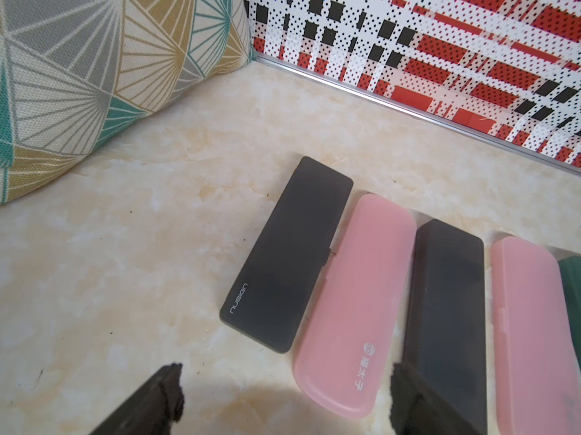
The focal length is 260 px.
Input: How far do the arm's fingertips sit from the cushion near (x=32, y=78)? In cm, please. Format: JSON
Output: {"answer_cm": 24.7}
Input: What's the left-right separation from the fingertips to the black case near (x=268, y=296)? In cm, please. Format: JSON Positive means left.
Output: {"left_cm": 1.3}
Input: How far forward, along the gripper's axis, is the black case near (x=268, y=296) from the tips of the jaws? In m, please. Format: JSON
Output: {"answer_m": 0.122}
